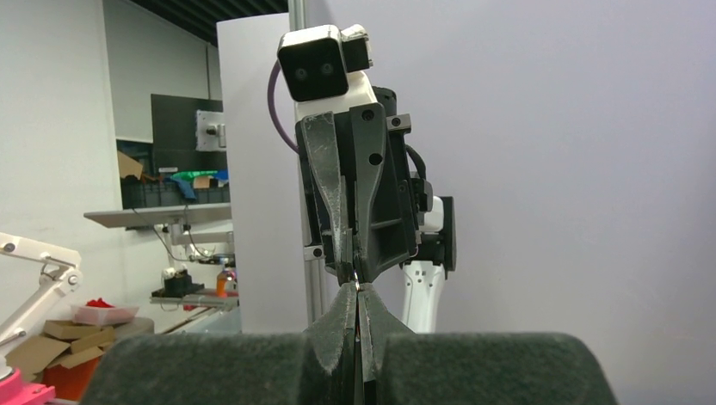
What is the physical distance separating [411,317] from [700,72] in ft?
2.057

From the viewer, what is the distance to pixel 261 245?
106.3 centimetres

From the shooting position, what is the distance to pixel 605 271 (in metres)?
0.672

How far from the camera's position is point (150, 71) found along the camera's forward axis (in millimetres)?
3225

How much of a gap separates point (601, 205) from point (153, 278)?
3.222 meters

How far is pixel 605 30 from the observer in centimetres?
64.7

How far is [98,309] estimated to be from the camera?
2285 mm

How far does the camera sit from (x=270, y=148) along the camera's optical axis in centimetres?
102.3

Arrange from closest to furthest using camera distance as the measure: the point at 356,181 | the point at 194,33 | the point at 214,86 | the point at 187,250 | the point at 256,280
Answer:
the point at 356,181 → the point at 256,280 → the point at 187,250 → the point at 194,33 → the point at 214,86

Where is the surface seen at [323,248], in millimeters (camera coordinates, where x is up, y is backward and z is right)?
(-30, -238, -22)

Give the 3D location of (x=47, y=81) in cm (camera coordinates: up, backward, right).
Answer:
(76.3, -236.1, -195.3)

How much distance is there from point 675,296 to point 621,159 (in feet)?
0.849

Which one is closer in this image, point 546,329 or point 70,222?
point 546,329

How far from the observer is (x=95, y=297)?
256.7 cm

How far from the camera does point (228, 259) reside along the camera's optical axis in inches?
62.00

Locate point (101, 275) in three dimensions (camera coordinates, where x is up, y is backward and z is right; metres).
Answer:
(-0.515, -2.620, -1.810)

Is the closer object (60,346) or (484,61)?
(484,61)

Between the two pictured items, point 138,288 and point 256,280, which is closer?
point 256,280

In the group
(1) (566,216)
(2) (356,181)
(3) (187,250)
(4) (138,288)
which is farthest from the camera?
(4) (138,288)

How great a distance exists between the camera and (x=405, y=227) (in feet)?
0.799

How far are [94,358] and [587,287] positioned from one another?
8.239 ft

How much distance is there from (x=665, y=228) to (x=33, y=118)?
120.03 inches

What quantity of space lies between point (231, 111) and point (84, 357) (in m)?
1.906
